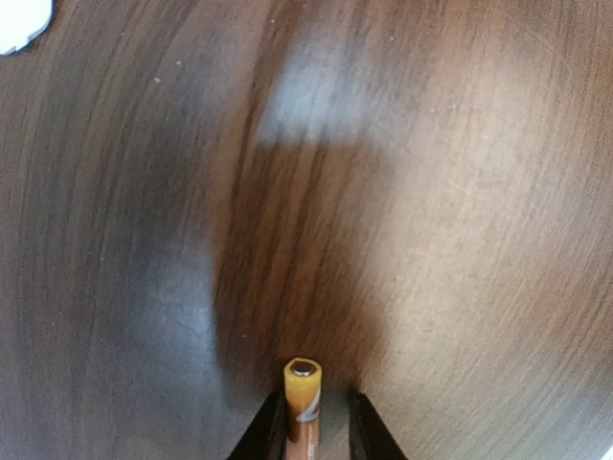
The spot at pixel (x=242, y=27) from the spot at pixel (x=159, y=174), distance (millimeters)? 42
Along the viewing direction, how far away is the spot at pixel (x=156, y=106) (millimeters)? 69
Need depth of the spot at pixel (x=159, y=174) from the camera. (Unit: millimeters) 74
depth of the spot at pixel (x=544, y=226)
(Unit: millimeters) 80
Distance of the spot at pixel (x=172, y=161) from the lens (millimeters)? 73
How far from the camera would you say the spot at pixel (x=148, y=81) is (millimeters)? 67
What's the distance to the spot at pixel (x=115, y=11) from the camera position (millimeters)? 61
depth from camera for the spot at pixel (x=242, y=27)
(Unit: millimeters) 65
